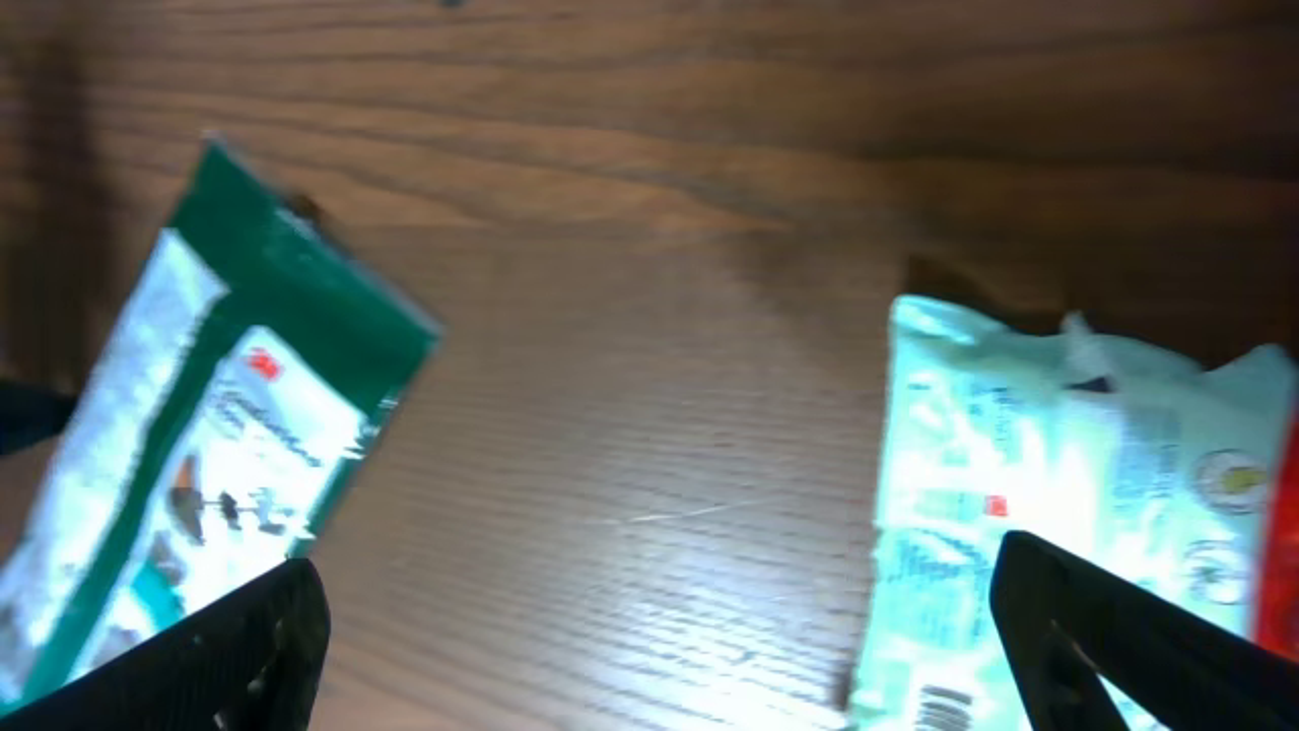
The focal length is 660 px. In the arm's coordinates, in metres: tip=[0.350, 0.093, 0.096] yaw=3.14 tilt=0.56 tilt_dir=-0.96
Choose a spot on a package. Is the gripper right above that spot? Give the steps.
Package: at (268, 346)
Where the gripper would land: (765, 487)
Error right in the image: about -0.196 m
Error up in the image: about 0.044 m
Image right, in the arm's axes = (cos(yaw), sin(yaw)) = (cos(3.14), sin(3.14)) = (-1.000, 0.002)
Image up, in the arm's axes = (-sin(yaw), cos(yaw)) = (-0.002, -1.000)
Move = error right * image right + error up * image up = -0.196 * (-1.000, 0.002) + 0.044 * (-0.002, -1.000) = (0.196, -0.044) m
Goal = tip + move = (0.350, 0.093) + (0.196, -0.044) = (0.546, 0.049) m
Distance to move = sqrt(0.196^2 + (-0.044)^2) = 0.201 m
Lined up (within 0.02 m)? 0.201 >= 0.02, so no
